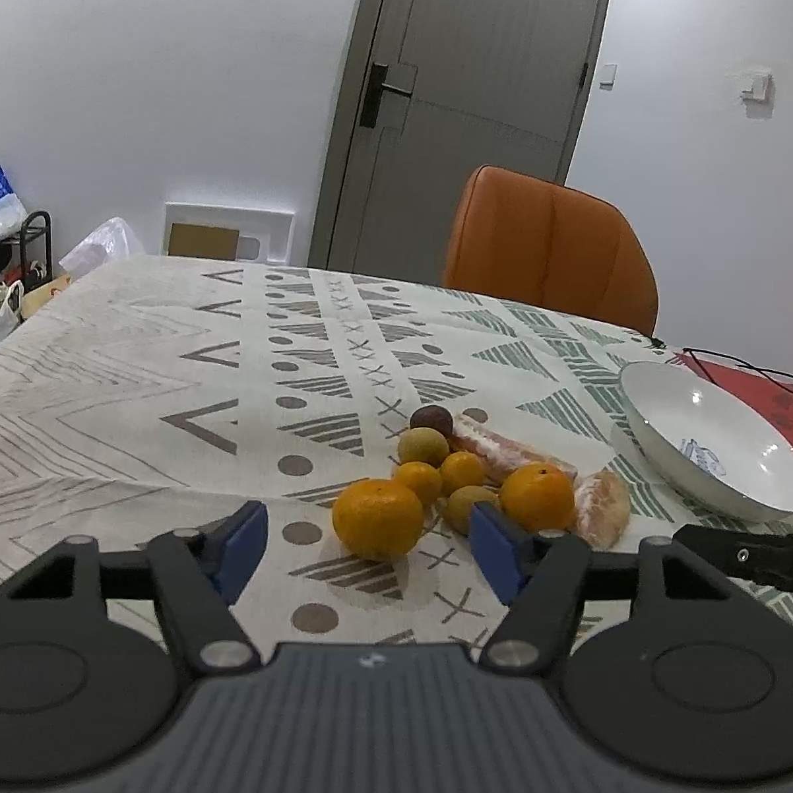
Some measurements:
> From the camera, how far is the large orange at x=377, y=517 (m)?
The camera is 0.203 m from the large orange at x=377, y=517.
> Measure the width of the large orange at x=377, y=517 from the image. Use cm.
I'd put it at 3.9 cm.
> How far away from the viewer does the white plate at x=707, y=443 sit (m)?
It's roughly 0.369 m from the lens.
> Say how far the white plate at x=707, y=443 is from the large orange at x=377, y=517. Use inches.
They're about 13.5 in apart.
